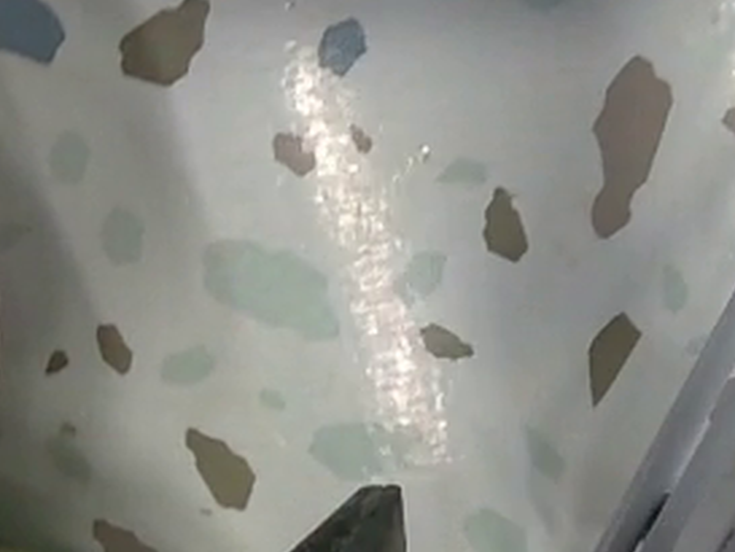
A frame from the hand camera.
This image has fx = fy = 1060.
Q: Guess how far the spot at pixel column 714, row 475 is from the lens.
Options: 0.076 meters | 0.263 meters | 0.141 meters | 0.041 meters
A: 0.076 meters
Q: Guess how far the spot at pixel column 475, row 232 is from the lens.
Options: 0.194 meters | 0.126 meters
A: 0.194 meters
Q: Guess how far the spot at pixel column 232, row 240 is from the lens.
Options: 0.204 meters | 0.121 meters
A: 0.204 meters
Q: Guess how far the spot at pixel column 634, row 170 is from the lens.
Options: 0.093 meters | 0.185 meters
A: 0.185 meters
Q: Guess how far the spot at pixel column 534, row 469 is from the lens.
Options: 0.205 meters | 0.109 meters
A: 0.205 meters
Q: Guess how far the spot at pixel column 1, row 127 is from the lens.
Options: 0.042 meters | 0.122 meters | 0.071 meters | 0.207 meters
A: 0.207 meters
